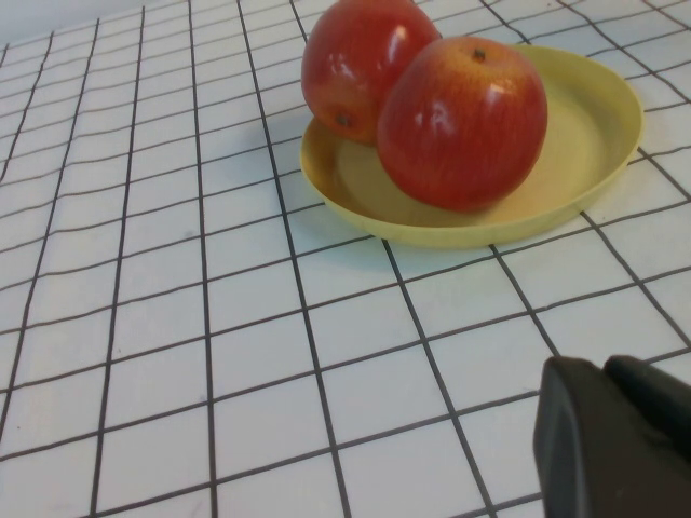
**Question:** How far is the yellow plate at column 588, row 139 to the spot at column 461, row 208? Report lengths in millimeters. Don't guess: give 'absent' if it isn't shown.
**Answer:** 93mm

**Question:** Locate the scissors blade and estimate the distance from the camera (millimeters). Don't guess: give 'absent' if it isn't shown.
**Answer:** absent

